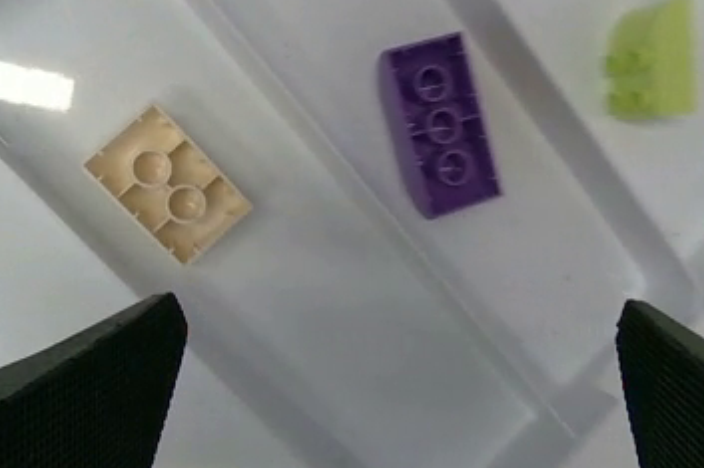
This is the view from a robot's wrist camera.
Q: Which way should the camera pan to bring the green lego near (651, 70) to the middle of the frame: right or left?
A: right
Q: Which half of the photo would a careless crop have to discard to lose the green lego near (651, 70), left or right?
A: right
